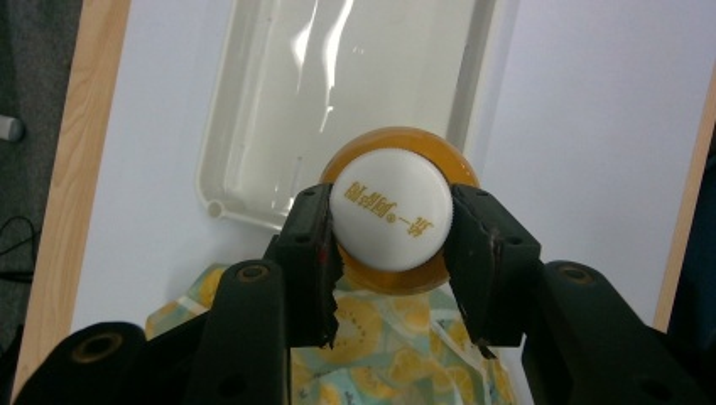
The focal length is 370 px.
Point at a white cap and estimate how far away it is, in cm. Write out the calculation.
Position in the image: (390, 199)
Edge pixels: (390, 149), (390, 270)
Apparent size = 270 − 149 = 121 px
Physical size ≈ 3.1 cm
Distance = focal length × physical size ÷ apparent size = 370 × 3.1 ÷ 121 = 9.5 cm
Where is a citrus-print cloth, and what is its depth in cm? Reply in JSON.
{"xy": [404, 358], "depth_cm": 24.0}
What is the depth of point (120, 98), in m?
0.352
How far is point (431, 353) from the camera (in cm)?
22.8
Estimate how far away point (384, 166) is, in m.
0.094
